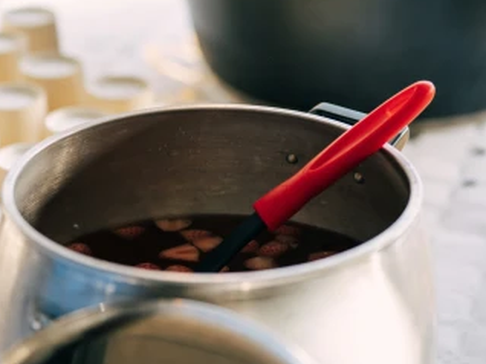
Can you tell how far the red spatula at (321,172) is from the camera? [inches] around 41.2 in
